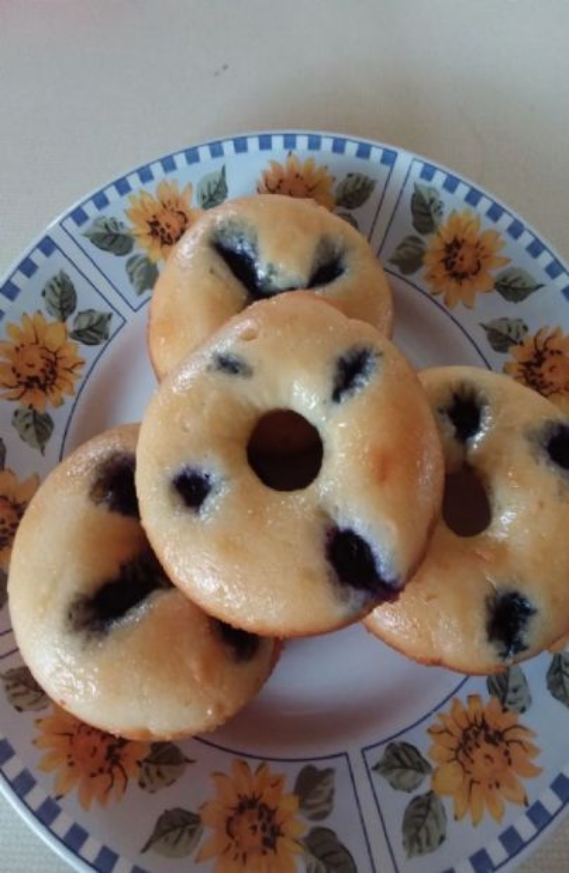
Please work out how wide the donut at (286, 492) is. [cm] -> 7
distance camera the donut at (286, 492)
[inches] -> 12
